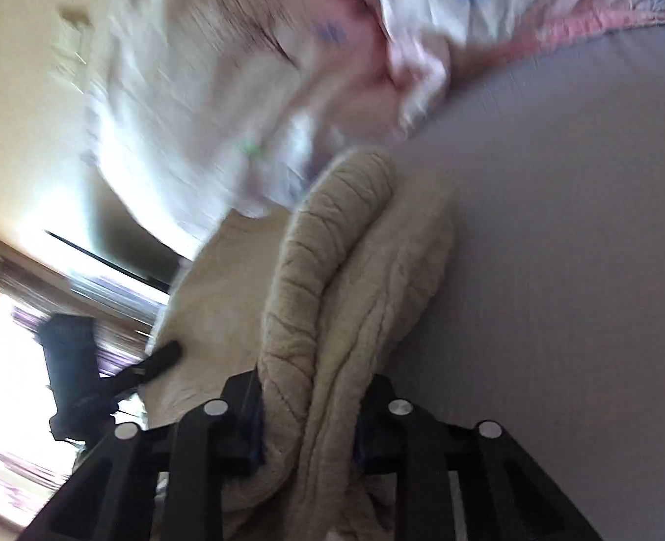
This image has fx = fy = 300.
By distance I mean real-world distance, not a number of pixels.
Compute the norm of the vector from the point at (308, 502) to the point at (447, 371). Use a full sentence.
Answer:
The Euclidean distance from the point at (308, 502) to the point at (447, 371) measures 4 inches.
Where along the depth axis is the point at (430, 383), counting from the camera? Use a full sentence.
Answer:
The distance between the camera and the point at (430, 383) comes out to 6 inches.
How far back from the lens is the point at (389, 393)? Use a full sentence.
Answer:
The range from the camera to the point at (389, 393) is 3 inches.
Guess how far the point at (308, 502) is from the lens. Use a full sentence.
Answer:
In this image, the depth of the point at (308, 502) is roughly 3 inches.
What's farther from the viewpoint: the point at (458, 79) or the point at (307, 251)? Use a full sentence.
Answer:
Of the point at (458, 79) and the point at (307, 251), the one with the larger depth is the point at (458, 79).
